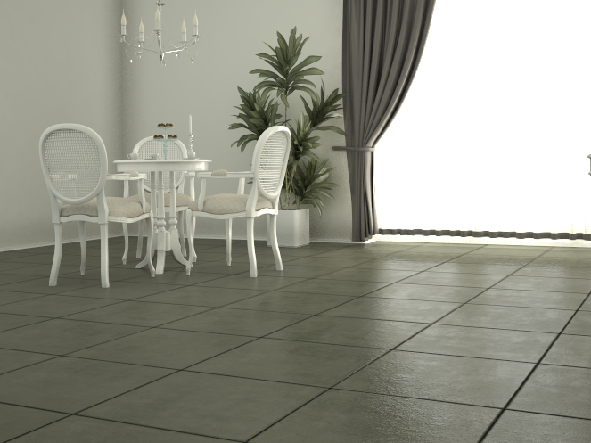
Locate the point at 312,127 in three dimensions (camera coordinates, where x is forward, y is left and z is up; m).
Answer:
(7.33, -0.16, 0.88)

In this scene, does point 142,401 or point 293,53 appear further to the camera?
point 293,53

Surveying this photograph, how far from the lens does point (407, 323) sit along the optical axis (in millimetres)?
3831

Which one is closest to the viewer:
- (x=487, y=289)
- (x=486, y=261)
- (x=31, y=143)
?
(x=487, y=289)

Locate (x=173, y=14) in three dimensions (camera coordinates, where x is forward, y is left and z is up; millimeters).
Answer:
(8695, 1370, 2317)

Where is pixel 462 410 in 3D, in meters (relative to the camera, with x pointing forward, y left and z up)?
(2.47, -0.51, -0.58)

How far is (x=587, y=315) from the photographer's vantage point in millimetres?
3968

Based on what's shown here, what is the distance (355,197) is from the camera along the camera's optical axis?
7.62 m

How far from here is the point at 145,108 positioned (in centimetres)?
894

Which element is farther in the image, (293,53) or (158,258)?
(293,53)

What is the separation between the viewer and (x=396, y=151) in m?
7.59

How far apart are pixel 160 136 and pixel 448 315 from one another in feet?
9.23

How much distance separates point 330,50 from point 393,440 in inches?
242

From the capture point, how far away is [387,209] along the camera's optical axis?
7.65m

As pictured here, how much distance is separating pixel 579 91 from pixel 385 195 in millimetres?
2015

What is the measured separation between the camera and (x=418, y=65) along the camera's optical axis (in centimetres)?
725

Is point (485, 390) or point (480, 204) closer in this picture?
point (485, 390)

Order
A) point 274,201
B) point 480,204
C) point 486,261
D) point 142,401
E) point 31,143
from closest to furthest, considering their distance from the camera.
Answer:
1. point 142,401
2. point 274,201
3. point 486,261
4. point 480,204
5. point 31,143

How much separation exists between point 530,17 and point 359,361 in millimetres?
4898

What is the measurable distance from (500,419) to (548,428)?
0.14 metres

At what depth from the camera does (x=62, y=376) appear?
2937 millimetres

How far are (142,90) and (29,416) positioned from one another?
6874mm

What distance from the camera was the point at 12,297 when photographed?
479cm
